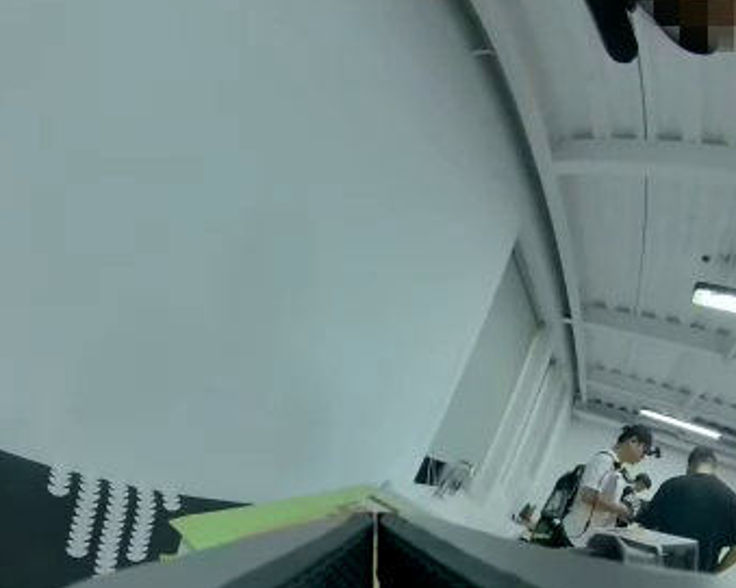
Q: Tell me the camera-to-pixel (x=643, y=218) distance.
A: It's about 1.83m away.
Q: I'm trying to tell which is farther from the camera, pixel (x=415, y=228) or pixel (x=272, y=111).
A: Pixel (x=415, y=228) sits farther back.
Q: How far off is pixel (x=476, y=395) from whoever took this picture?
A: 2.23m, roughly.
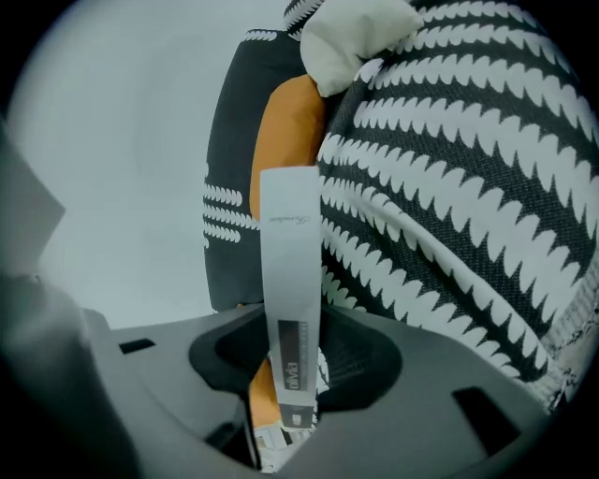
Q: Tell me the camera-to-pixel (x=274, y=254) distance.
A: It's about 0.08m away.
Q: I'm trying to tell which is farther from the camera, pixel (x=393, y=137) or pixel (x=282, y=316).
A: Pixel (x=393, y=137) sits farther back.
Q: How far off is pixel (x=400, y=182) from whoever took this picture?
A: 0.12m, roughly.
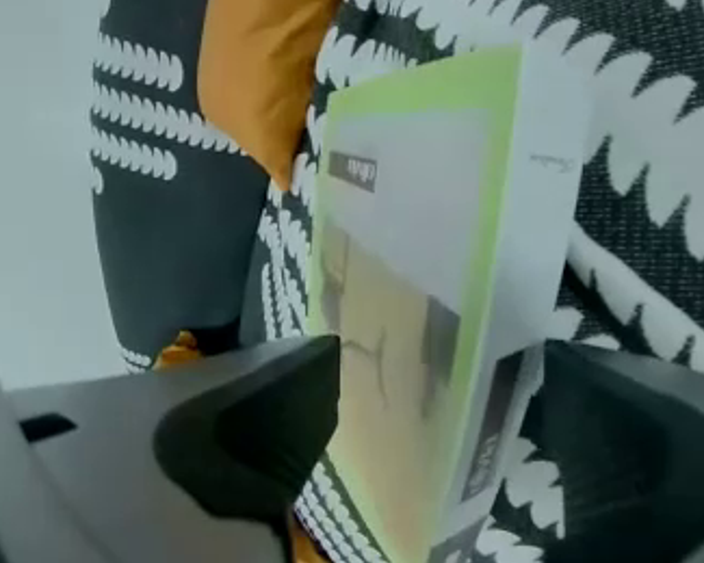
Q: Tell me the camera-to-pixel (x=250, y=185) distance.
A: It's about 0.50m away.
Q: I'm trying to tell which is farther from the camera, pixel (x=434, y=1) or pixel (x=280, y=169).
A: Pixel (x=280, y=169) sits farther back.
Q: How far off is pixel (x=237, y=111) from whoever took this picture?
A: 0.29m, roughly.
